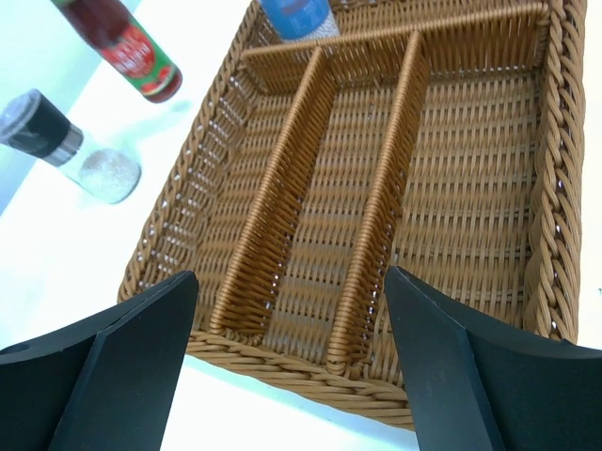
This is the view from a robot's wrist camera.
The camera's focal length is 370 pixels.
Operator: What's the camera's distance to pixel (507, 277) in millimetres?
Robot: 227 mm
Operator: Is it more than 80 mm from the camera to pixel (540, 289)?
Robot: yes
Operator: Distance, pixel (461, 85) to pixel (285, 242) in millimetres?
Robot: 194 mm
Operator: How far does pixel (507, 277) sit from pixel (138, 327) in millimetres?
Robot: 214 mm
